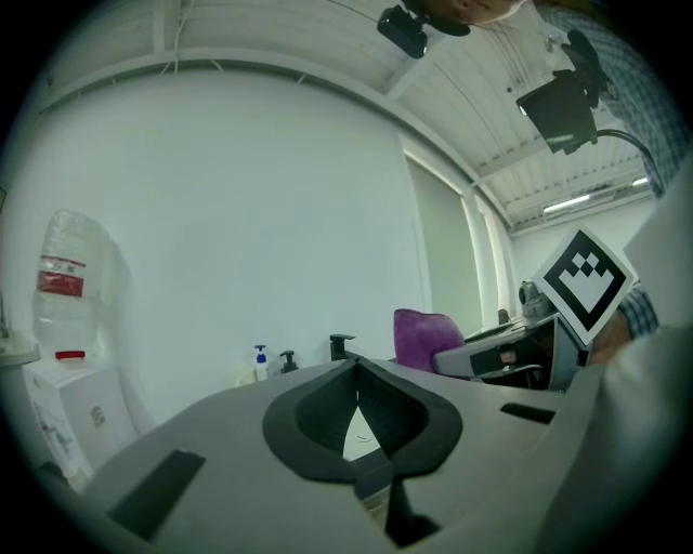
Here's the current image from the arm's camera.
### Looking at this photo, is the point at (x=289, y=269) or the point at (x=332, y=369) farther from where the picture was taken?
the point at (x=289, y=269)

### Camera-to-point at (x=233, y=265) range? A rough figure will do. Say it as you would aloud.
twenty-one inches

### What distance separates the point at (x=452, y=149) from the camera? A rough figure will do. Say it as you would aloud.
fifty-one inches

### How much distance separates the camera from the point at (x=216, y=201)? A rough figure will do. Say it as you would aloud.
twenty inches

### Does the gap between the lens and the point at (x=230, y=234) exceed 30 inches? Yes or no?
no

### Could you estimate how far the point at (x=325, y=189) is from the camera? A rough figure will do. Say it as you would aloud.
twenty-nine inches

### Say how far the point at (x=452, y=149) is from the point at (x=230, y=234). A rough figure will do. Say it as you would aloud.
eighty-two inches

